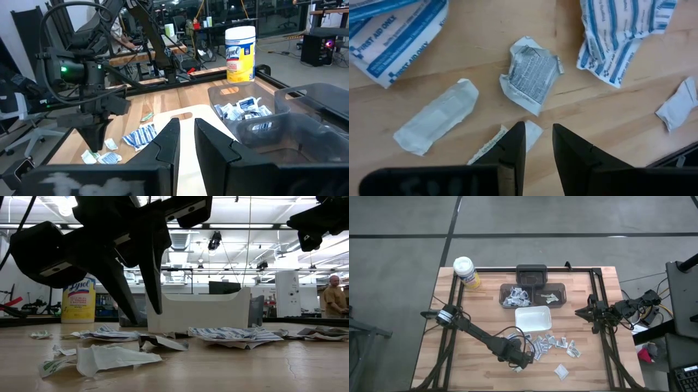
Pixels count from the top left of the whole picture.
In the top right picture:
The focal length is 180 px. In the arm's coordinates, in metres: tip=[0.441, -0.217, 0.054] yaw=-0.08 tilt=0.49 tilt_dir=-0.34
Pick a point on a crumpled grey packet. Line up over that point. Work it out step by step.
Crumpled grey packet: pixel (531, 73)
Going straight down, the gripper lands at: (519, 107)
Error right in the picture ~ 0.008 m
Error up in the picture ~ 0.027 m
Picture right, in the arm's axes = (cos(yaw), sin(yaw)) = (cos(-0.08), sin(-0.08)) = (0.997, -0.080)
Picture up, in the arm's axes = (-sin(yaw), cos(yaw)) = (0.080, 0.997)
Move = error right * picture right + error up * picture up = 0.008 * (0.997, -0.080) + 0.027 * (0.080, 0.997) = (0.010, 0.026) m
New position = tip + move = (0.441, -0.217) + (0.010, 0.026) = (0.451, -0.191) m
Length of the move = sqrt(0.010**2 + 0.026**2) = 0.028 m
Already lined up (within 0.02 m)? 0.028 >= 0.02, so no
